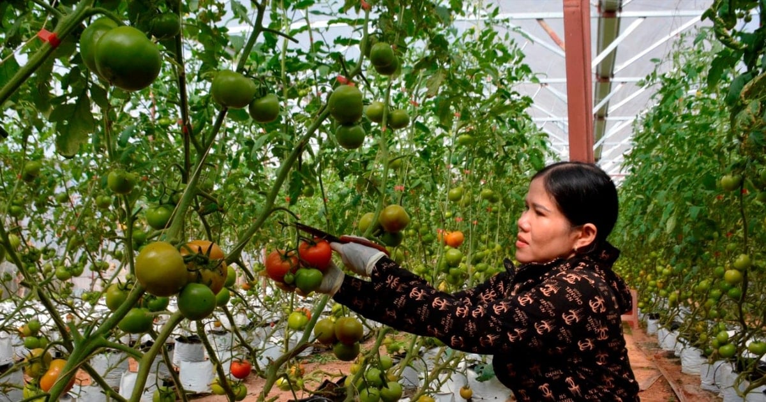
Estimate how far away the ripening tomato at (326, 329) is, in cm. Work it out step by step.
Endpoints: (327, 317), (327, 345)
Actual span ≈ 6.2 cm
Span in pixels = 345 − 317 = 28 px
Focal length ≈ 590 px
Distance = focal length × actual span ÷ span in pixels = 590 × 6.2 ÷ 28 = 130.6 cm
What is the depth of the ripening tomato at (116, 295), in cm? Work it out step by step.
Endpoints: (106, 305), (124, 287)
Actual span ≈ 4.5 cm
Span in pixels = √((124 − 106)² + (305 − 287)²) = 25 px
Distance = focal length × actual span ÷ span in pixels = 590 × 4.5 ÷ 25 = 106.2 cm
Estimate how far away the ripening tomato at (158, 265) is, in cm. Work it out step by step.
Endpoints: (161, 241), (161, 296)
Actual span ≈ 6.9 cm
Span in pixels = 296 − 241 = 55 px
Distance = focal length × actual span ÷ span in pixels = 590 × 6.9 ÷ 55 = 74.0 cm
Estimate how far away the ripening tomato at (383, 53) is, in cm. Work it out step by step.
Endpoints: (369, 55), (395, 55)
Actual span ≈ 5.3 cm
Span in pixels = 395 − 369 = 26 px
Distance = focal length × actual span ÷ span in pixels = 590 × 5.3 ÷ 26 = 120.3 cm
